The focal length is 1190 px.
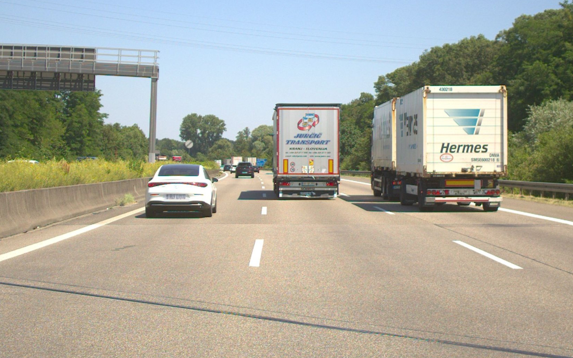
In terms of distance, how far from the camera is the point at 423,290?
14.0 m

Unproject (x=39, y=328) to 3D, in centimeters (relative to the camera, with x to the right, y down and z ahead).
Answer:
(-221, 133, 1063)

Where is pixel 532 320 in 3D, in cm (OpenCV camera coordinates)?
(236, 135, 1144)

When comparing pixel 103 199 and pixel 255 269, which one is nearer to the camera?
pixel 255 269

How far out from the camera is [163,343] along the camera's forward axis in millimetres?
9870

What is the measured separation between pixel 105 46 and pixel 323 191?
3282 cm

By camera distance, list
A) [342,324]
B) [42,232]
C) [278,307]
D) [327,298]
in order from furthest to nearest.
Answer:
[42,232] → [327,298] → [278,307] → [342,324]

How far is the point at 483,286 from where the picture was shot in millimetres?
14473

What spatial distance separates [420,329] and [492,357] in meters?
1.70

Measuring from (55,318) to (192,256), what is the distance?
719 cm

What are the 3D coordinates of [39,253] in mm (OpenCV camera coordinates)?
(-3951, 1185, 19022)

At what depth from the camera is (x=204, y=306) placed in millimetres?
12195

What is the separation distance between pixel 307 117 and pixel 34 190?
20843 mm

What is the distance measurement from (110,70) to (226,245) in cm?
5583

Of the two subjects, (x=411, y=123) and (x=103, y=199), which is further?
(x=411, y=123)

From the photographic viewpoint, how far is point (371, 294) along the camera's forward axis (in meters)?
13.5

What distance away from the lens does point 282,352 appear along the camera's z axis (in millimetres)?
9301

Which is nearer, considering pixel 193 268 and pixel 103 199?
pixel 193 268

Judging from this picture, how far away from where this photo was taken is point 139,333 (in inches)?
409

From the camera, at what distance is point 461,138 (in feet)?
115

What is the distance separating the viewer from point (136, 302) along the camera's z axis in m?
12.7

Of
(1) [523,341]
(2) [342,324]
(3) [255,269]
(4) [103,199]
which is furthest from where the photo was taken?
(4) [103,199]

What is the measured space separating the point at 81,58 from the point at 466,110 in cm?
4420
